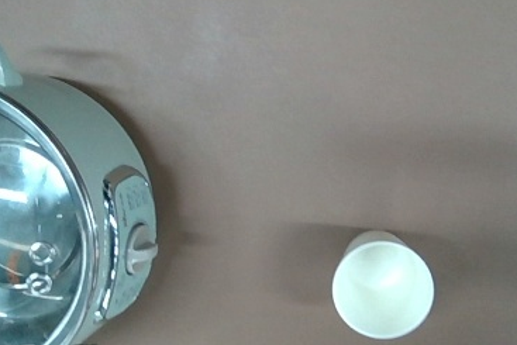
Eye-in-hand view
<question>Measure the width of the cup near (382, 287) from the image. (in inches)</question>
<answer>Approximately 3.0 inches.</answer>
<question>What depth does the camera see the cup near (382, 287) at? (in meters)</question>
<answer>Approximately 0.421 meters.</answer>
